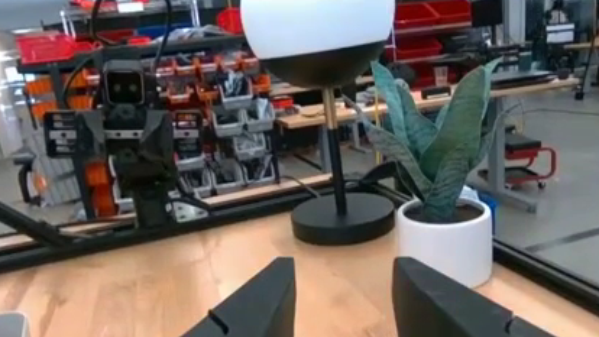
What depth does the camera see the spot at pixel (67, 75) at?
=> 2.40 m
Give the depth of the spot at pixel (453, 161) relative to the camera.
=> 0.45 m
please estimate depth for the spot at pixel (404, 125)
=> 0.50 m
Depth reading at the spot at pixel (209, 84)?
=> 2.32 m
camera to the spot at pixel (520, 88) distance pls
=> 2.63 m
farther from camera: the spot at pixel (417, 93) or the spot at pixel (229, 266)?
=> the spot at pixel (417, 93)
